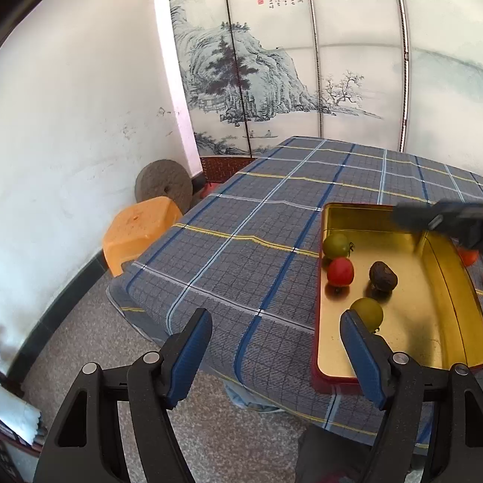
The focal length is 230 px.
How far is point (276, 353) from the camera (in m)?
0.208
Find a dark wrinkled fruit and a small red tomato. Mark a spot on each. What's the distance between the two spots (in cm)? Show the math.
Dark wrinkled fruit: at (382, 275), depth ~ 23.1 cm
Small red tomato: at (340, 270), depth ~ 24.4 cm
Difference across the image ~ 4.5 cm
Depth difference = 24.4 - 23.1 = 1.3 cm
Straight-line distance = sqrt(difference across the image**2 + depth difference**2) = sqrt(4.5**2 + 1.3**2) = 4.7 cm
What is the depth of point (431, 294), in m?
0.232
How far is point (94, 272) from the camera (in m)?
1.167
